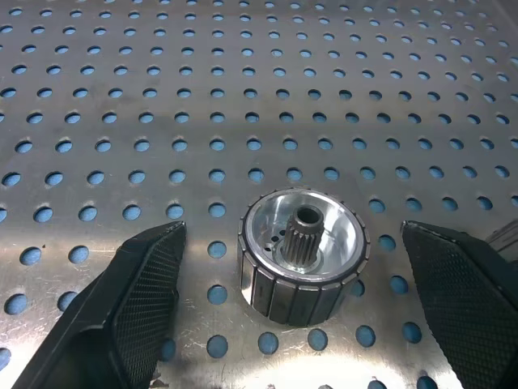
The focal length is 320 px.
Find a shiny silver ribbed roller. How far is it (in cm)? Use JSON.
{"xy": [304, 245], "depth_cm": 8.5}
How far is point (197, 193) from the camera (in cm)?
12.6
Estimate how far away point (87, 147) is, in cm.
13.5
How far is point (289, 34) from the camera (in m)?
0.19
